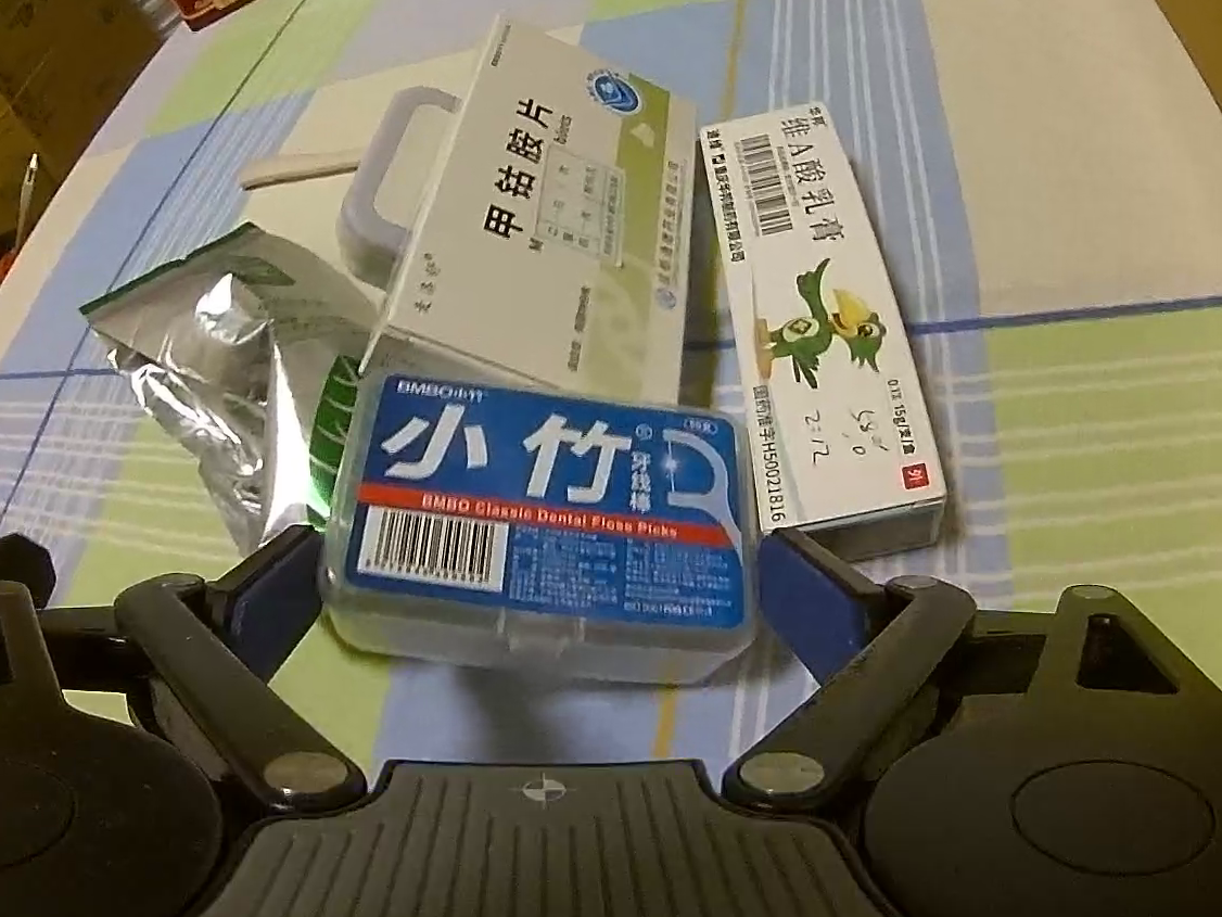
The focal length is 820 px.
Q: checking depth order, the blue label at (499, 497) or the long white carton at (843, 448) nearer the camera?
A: The blue label
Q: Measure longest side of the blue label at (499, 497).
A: About 6.4 cm
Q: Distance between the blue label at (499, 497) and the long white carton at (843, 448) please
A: About 7.4 cm
